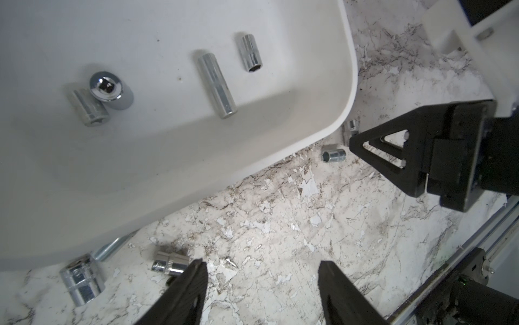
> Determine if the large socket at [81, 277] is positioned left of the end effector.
yes
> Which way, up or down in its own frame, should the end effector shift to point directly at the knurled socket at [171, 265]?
down
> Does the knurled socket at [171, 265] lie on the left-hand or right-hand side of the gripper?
left
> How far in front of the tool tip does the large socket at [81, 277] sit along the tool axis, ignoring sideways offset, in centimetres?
1.6 centimetres
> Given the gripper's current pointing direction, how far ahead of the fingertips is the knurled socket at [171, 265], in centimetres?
3.4 centimetres
